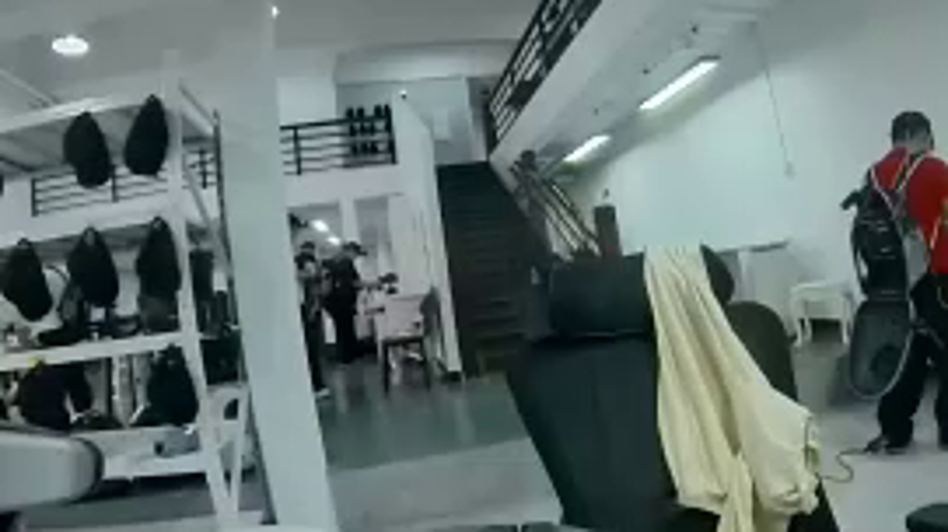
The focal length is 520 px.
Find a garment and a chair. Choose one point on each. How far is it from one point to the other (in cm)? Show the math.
Garment: pixel (736, 404), depth ≈ 82.5 cm
Chair: pixel (585, 397), depth ≈ 88.0 cm
Gap across the image ≈ 24.7 cm
Depth gap = 88.0 − 82.5 = 5.5 cm
Straight-line distance = √(gap across the image² + depth gap²) = √(24.7² + 5.5²) = 25.3 cm
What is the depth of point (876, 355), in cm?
225.1
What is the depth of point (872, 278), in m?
2.23
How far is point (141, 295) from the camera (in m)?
1.52
